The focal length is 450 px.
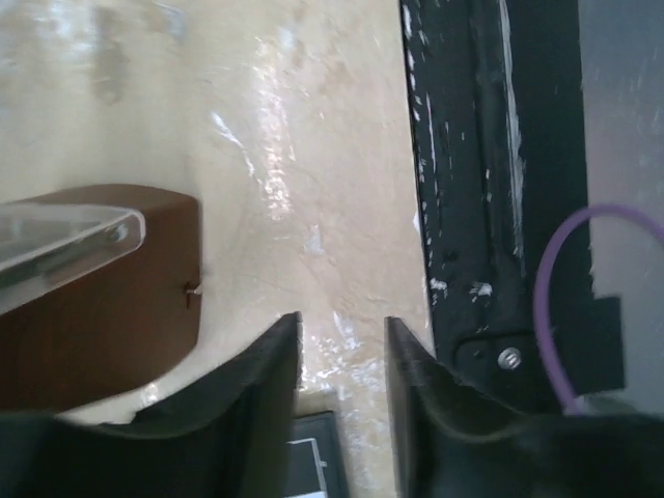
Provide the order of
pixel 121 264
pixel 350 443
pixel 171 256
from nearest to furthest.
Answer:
pixel 121 264, pixel 171 256, pixel 350 443

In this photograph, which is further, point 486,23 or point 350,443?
point 350,443

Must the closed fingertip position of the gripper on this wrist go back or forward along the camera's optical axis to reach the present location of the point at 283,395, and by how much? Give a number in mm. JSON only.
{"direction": "back", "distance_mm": 28}

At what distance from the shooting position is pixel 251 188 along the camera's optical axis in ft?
0.95

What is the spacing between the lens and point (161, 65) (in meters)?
0.29

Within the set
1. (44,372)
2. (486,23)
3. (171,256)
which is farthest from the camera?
(486,23)

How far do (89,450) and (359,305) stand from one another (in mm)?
256

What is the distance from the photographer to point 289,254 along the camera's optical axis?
0.961 feet

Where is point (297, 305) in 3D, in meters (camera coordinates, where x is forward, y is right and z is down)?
(0.295, -0.022, 0.037)

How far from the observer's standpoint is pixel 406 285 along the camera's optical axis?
0.29 metres

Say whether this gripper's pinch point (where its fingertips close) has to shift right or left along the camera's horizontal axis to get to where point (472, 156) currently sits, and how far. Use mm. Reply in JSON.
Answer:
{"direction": "right", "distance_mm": 88}

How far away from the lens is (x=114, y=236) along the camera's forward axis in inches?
8.09

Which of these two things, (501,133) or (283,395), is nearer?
(283,395)

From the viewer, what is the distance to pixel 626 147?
0.907 ft

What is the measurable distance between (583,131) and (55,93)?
1.097 ft

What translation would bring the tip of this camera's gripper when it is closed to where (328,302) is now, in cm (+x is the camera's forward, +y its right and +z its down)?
(14.7, -0.5, 1.0)

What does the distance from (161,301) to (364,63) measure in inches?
7.41

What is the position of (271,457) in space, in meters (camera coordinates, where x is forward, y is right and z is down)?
(0.105, -0.014, 0.049)

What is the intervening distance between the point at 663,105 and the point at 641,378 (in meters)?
0.18

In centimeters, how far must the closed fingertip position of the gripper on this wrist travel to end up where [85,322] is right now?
11.0

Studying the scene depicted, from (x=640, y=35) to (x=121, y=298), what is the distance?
13.41 inches

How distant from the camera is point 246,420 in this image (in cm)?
8.3

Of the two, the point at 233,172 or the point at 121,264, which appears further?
the point at 233,172

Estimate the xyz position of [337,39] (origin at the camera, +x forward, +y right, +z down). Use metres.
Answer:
(0.283, 0.004, -0.132)

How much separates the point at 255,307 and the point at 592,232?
0.23 meters

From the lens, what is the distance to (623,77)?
0.27m

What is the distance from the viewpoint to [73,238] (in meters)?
0.19
